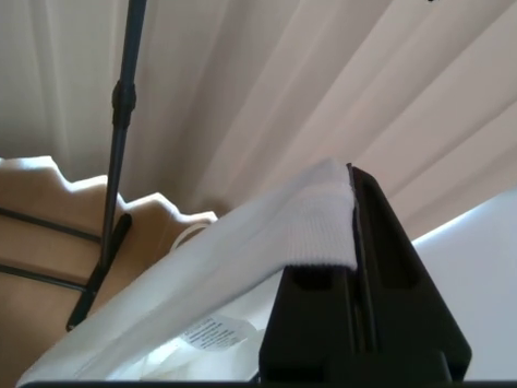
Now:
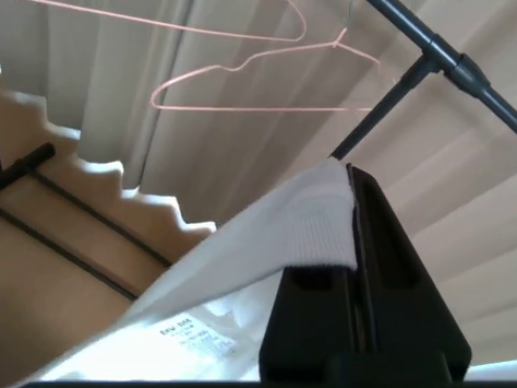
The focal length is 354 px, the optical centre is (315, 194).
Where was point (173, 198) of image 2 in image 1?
[50, 162]
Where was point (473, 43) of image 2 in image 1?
out of view
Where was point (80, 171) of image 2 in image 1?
out of view
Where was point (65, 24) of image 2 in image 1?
out of view
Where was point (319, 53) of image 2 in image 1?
out of view
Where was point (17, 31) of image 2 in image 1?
out of view
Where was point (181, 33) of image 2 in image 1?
out of view
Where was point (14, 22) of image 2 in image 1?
out of view
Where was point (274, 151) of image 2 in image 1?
hidden
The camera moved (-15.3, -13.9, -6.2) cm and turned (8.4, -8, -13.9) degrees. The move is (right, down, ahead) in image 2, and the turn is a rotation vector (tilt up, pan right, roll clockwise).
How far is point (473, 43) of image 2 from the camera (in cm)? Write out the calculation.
Same point in image 1: out of view, so can't triangulate
Depth ≈ 64.5 cm
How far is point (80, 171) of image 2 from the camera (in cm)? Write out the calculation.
Same point in image 1: out of view, so can't triangulate
Depth ≈ 130.9 cm
